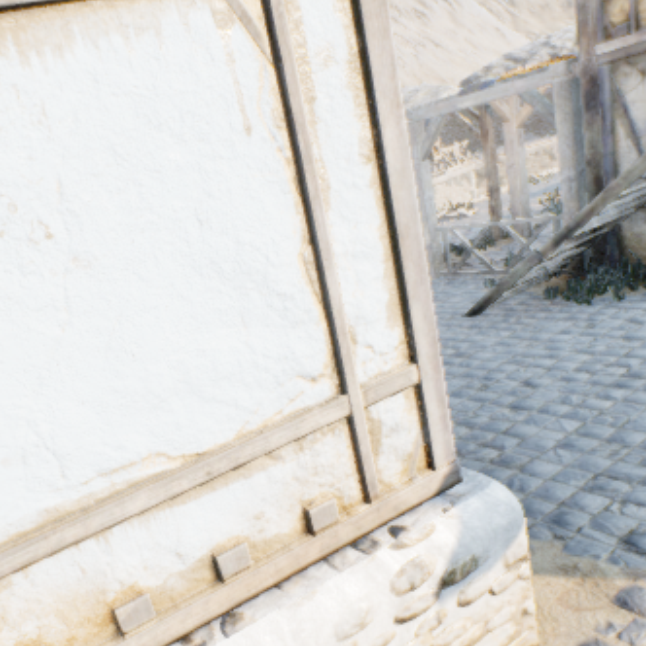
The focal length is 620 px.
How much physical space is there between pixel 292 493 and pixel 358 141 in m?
1.55

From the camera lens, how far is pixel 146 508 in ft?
7.62

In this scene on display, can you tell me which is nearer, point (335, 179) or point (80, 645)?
point (80, 645)

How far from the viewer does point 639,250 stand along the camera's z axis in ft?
31.6

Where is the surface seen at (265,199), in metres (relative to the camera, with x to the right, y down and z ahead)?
(-0.25, -0.48, 2.57)

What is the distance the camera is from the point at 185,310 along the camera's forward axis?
2.40 meters

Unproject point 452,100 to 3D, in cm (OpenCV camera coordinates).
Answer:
(195, -353, 1115)

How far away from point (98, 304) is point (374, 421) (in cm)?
144

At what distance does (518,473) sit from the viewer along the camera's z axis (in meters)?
5.22

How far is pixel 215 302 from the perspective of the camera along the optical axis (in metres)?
2.47

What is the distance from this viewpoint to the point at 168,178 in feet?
7.59

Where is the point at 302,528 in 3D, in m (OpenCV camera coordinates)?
(-0.10, 0.95, 2.82)

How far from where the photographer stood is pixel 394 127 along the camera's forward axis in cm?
286

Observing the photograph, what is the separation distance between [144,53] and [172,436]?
4.63 ft

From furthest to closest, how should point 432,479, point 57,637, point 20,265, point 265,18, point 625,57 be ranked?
point 625,57 → point 432,479 → point 265,18 → point 57,637 → point 20,265

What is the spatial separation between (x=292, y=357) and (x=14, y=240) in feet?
4.03

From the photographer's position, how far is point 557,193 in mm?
18378

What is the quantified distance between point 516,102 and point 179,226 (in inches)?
496

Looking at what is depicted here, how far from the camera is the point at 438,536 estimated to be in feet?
9.83

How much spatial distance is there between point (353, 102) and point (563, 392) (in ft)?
15.3

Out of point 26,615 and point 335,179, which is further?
point 335,179

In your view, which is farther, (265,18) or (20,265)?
(265,18)

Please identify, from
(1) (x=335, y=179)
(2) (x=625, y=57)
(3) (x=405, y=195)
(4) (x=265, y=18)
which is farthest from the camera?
(2) (x=625, y=57)
